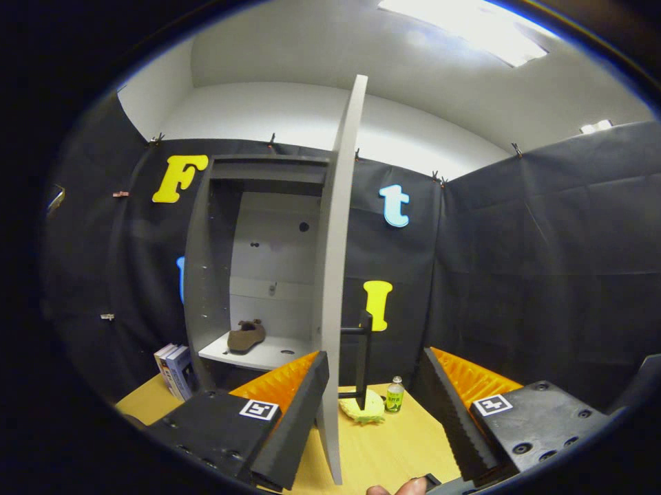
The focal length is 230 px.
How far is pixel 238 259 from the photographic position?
77.7cm

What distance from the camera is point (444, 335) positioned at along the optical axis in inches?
37.14

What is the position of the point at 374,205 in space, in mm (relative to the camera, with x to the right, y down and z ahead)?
(216, -245, 1098)

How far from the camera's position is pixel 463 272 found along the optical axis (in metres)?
0.905

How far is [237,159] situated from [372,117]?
1178mm

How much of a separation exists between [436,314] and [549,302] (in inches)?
23.34

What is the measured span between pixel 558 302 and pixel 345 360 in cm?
97.3

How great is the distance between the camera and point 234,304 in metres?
0.752

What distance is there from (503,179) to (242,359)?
1211mm

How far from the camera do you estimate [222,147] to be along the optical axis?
39.72 inches

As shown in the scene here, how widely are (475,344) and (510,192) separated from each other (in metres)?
0.766

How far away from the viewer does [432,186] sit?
1.140 meters

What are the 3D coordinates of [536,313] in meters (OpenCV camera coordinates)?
(0.686, 0.261, 0.497)

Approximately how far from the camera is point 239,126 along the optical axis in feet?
3.576

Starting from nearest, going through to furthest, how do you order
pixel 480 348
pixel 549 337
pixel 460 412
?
pixel 460 412 < pixel 549 337 < pixel 480 348

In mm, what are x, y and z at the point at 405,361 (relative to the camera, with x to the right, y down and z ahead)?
(363, 686, 990)

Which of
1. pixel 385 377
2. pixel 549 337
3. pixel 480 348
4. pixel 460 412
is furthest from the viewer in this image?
pixel 385 377

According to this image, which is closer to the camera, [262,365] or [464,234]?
[262,365]

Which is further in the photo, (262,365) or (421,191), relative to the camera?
(421,191)

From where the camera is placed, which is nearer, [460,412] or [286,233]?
[460,412]

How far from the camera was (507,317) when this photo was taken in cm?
61.5

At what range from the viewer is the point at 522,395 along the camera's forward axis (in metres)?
0.043

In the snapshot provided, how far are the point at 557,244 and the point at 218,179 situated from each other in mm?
1061
